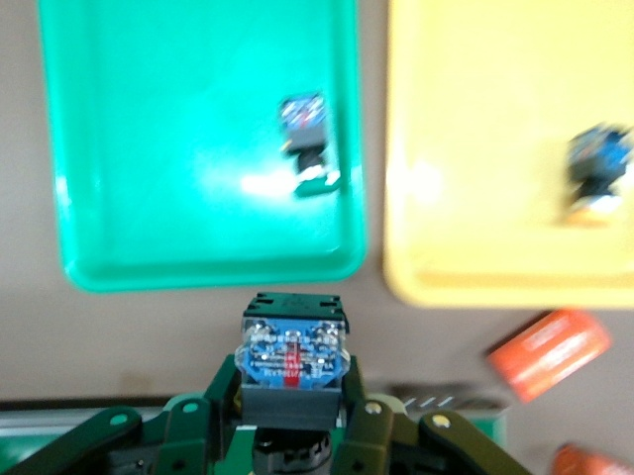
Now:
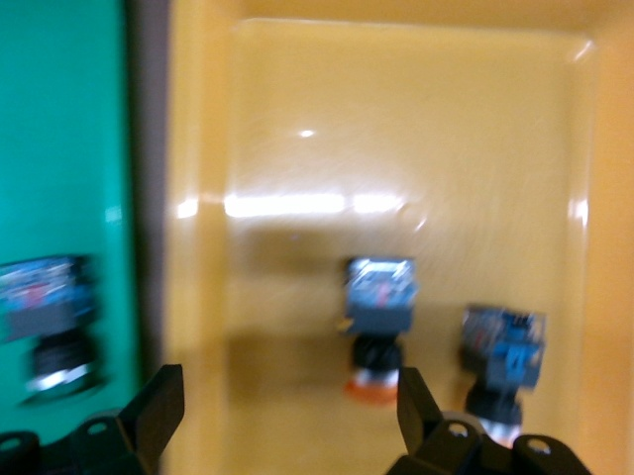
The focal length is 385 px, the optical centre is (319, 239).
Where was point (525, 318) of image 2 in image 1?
[616, 132]
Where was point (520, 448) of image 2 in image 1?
on the gripper
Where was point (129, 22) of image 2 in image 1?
out of view
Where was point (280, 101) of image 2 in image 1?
out of view
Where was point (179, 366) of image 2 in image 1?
on the gripper
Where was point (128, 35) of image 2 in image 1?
out of view
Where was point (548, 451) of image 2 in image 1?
on the gripper
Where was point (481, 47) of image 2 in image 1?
out of view
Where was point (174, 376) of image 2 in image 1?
on the gripper
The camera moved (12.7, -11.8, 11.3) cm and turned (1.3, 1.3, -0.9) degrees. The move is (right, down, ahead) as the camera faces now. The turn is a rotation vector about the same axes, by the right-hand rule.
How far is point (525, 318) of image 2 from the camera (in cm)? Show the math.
In image 1: (616, 132)
Lens distortion: small
Corrected for the turn = (616, 132) rotated by (-1.3, -1.3, 0.9) degrees = (602, 148)
Parallax in y = 148 - 318 = -170 px
Pixels from centre = 148 - 239 = -91 px
Depth = (focal length * move down - pixels from centre * move ahead) / parallax = (385 * (-11.8) - (-91) * 11.3) / (-170) = (-4543 - (-1028.3)) / (-170) = -3514.7 / (-170) = 20.7 cm
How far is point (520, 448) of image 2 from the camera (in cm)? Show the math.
In image 1: it moves with the camera, so can't triangulate
Depth by eye: about 9.7 cm
